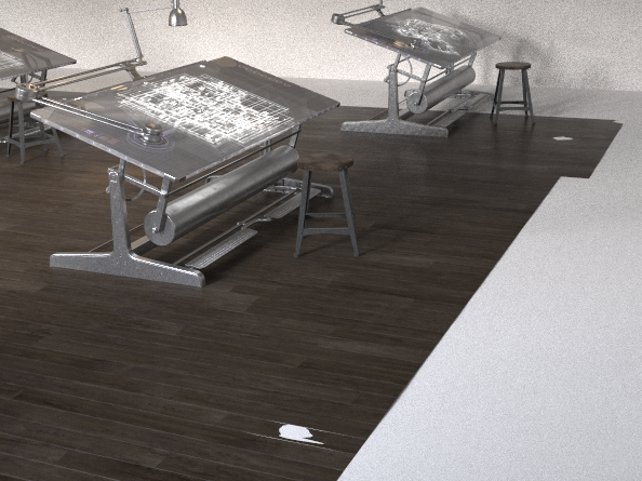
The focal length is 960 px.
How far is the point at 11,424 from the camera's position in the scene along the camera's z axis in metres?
3.70

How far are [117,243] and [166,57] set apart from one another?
24.2 feet

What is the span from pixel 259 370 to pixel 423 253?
5.31 ft

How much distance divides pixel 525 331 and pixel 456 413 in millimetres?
834

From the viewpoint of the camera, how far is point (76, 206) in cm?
647

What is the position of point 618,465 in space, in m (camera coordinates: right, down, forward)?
(1.02, 0.77, 3.29)

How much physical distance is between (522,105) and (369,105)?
1519 mm

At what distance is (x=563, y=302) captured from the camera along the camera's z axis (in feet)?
15.3

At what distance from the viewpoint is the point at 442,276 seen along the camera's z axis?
198 inches

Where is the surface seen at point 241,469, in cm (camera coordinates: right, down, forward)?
(-27, 79, 335)

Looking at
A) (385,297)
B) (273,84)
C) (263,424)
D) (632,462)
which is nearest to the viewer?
(632,462)

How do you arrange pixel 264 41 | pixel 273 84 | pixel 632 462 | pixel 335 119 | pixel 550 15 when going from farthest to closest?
pixel 264 41 → pixel 550 15 → pixel 335 119 → pixel 273 84 → pixel 632 462

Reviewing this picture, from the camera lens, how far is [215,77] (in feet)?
20.3

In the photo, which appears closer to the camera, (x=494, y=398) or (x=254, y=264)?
(x=494, y=398)

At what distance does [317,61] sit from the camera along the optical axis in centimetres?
1125

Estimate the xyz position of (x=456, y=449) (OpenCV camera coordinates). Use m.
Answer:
(0.48, 0.74, 3.43)

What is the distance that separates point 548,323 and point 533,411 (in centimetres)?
84

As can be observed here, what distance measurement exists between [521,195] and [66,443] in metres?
3.80

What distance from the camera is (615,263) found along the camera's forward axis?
5132 millimetres

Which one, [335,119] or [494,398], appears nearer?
[494,398]

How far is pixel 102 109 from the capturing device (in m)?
5.18

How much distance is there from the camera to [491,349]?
4181 mm

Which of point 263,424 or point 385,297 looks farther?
point 385,297
